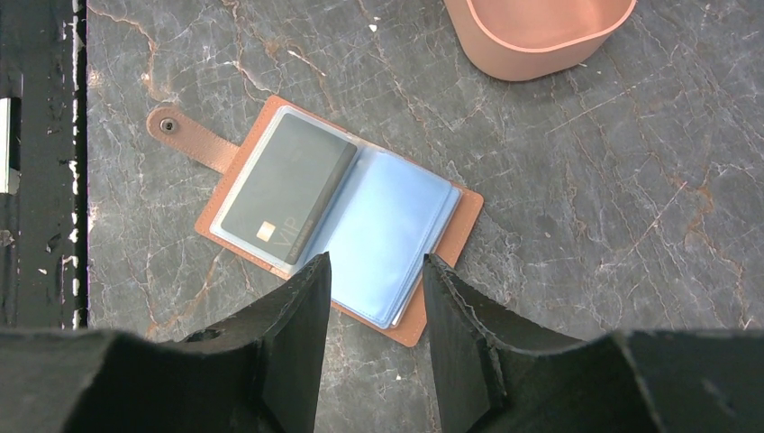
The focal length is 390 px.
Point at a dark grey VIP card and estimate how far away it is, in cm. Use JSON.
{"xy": [282, 198], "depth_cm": 24.4}
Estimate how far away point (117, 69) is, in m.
0.277
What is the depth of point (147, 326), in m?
0.246
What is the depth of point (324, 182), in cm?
24.4
